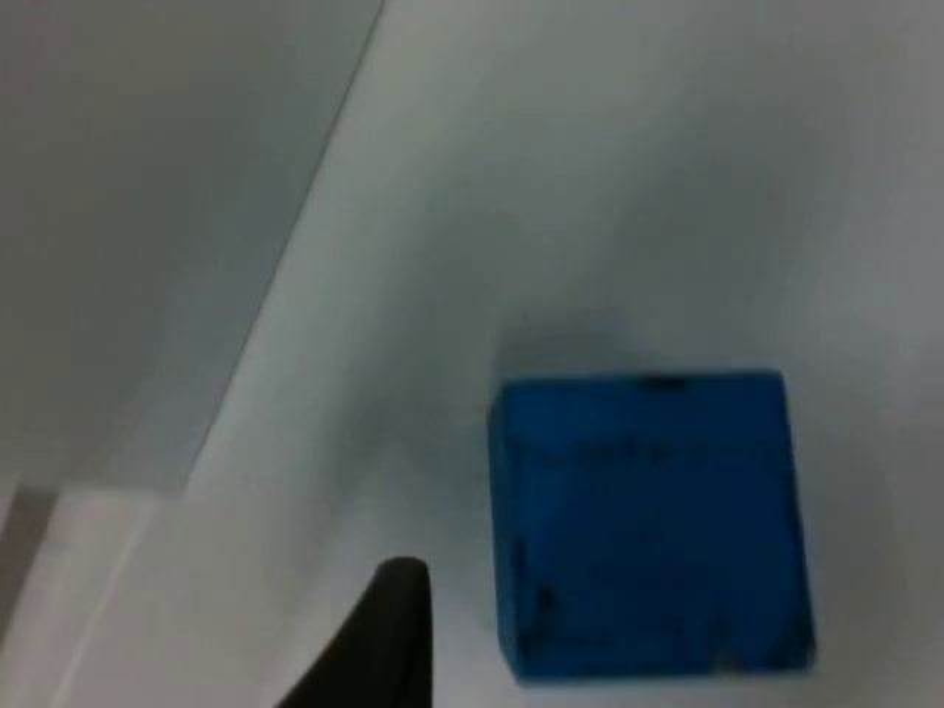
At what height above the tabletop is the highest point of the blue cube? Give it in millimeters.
Its top is 49 mm up.

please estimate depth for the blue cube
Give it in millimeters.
Around 145 mm.

